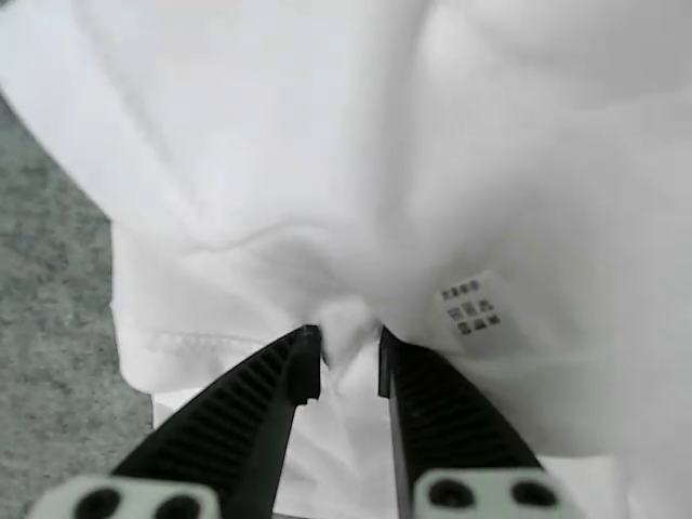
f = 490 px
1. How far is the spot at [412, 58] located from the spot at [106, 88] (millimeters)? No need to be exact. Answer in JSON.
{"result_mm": 63}
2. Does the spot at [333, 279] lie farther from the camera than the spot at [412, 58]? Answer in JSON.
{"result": true}
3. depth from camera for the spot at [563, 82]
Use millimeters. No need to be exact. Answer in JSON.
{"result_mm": 99}
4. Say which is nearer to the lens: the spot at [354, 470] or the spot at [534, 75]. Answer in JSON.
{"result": "spot at [534, 75]"}
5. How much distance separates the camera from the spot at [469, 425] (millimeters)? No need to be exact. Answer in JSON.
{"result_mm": 92}
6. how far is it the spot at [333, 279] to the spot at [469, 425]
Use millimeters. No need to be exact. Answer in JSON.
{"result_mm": 45}
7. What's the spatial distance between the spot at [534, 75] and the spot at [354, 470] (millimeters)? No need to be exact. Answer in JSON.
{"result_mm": 110}
